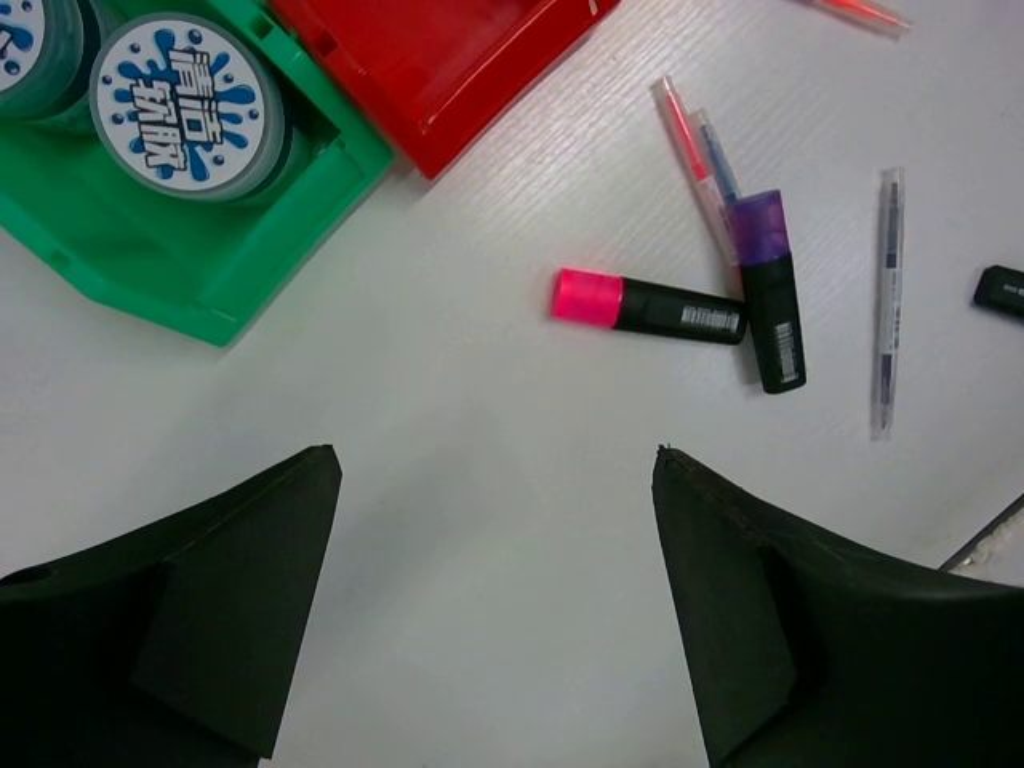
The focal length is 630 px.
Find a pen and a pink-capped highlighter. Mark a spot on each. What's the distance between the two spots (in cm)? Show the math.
Pen: at (890, 288), depth ≈ 34.5 cm
Pink-capped highlighter: at (610, 303), depth ≈ 31.8 cm
Gap in the image plane ≈ 16.0 cm
Depth gap = 34.5 - 31.8 = 2.7 cm
Total distance = √(gap in the image plane² + depth gap²) = √(16.0² + 2.7²) = 16.2 cm
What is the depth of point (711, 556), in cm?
10.7
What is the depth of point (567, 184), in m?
0.32
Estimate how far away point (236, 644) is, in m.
0.10
